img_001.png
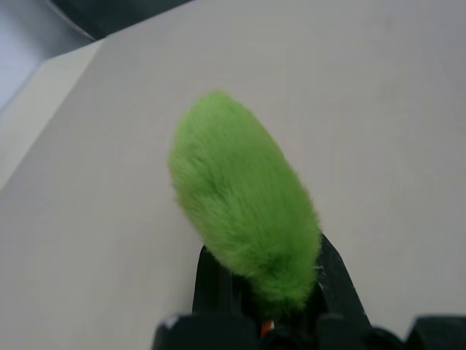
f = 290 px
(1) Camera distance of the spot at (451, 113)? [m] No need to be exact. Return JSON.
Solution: {"value_m": 0.18}
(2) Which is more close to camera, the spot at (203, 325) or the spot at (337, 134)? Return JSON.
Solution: {"value": "spot at (203, 325)"}
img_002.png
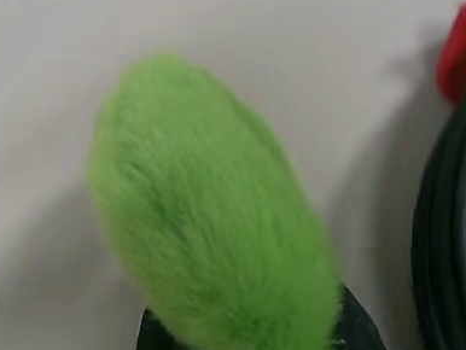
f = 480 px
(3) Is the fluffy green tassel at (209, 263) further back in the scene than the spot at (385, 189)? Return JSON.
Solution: {"value": false}
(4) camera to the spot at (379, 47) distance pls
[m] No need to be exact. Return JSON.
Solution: {"value_m": 0.15}
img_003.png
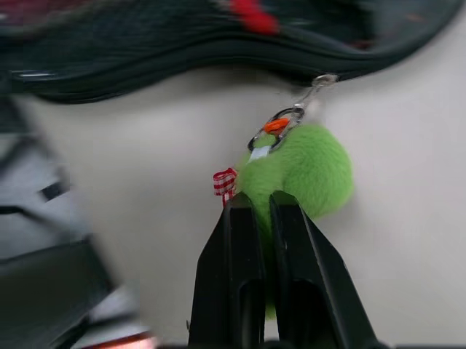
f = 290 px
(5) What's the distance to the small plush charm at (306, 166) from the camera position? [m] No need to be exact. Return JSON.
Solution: {"value_m": 0.10}
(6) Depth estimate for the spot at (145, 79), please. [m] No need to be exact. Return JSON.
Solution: {"value_m": 0.13}
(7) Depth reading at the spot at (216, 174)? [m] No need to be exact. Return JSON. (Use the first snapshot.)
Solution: {"value_m": 0.06}
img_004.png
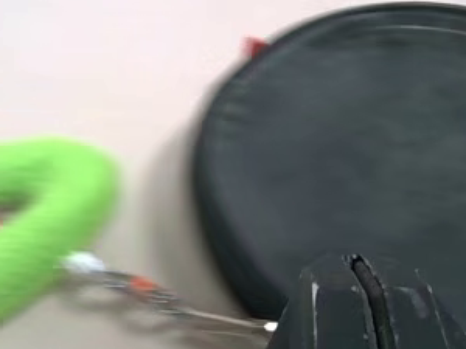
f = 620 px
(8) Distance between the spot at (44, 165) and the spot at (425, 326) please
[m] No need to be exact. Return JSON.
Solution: {"value_m": 0.16}
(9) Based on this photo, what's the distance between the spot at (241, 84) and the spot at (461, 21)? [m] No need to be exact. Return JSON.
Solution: {"value_m": 0.10}
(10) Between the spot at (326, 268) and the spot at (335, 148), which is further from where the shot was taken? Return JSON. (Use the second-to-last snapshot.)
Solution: {"value": "spot at (335, 148)"}
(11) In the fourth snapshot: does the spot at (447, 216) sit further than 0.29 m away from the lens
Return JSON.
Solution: {"value": false}
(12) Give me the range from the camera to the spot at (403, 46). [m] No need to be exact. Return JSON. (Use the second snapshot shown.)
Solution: {"value_m": 0.15}
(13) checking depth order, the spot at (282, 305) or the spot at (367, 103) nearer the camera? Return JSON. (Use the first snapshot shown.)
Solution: {"value": "spot at (282, 305)"}
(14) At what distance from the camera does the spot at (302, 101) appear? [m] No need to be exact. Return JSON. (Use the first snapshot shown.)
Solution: {"value_m": 0.24}
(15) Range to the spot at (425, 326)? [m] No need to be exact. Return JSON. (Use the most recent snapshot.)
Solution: {"value_m": 0.07}
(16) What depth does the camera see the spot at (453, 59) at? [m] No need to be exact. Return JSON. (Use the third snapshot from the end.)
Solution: {"value_m": 0.14}
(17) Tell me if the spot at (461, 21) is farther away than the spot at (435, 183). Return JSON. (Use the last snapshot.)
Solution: {"value": true}
